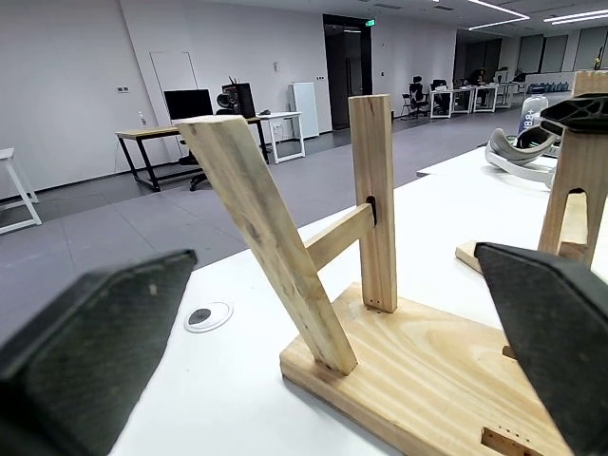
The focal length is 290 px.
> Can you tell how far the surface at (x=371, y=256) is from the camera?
28 cm or so.
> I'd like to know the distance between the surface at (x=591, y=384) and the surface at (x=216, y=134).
That's roughly 15 cm.
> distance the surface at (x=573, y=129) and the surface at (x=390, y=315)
They're about 21 cm apart.
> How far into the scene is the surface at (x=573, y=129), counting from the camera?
Roughly 20 cm.
